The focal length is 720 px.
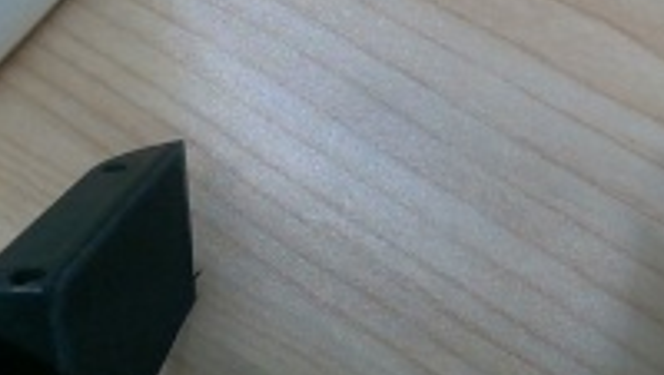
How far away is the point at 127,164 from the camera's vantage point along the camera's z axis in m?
0.087

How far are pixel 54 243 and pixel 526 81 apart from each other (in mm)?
80

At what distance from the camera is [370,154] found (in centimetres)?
11.5

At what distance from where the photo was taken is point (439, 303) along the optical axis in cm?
10.4

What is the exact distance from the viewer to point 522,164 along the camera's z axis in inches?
4.43

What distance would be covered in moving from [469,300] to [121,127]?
0.206 ft

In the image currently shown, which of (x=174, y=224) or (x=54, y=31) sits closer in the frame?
(x=174, y=224)

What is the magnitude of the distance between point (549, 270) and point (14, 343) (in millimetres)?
72

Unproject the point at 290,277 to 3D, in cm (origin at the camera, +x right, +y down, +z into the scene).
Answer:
(-0.6, 1.3, 10.7)

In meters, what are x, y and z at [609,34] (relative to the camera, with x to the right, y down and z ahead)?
(0.048, -0.027, 0.122)

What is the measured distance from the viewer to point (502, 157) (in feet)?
0.372

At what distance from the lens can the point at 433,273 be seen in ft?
0.347

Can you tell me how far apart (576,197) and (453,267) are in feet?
0.074

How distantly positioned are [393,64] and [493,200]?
0.098ft

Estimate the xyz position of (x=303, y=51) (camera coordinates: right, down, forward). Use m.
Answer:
(-0.005, -0.024, 0.125)

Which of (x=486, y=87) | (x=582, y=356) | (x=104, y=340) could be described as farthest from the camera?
(x=486, y=87)

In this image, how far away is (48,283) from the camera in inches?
2.49

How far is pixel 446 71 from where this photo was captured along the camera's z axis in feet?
0.398

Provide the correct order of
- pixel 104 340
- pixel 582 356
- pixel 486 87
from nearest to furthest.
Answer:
pixel 104 340 < pixel 582 356 < pixel 486 87

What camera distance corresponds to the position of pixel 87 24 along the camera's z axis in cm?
13.1

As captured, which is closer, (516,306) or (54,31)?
(516,306)

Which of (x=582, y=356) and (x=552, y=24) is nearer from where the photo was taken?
(x=582, y=356)

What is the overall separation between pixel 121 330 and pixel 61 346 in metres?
0.010
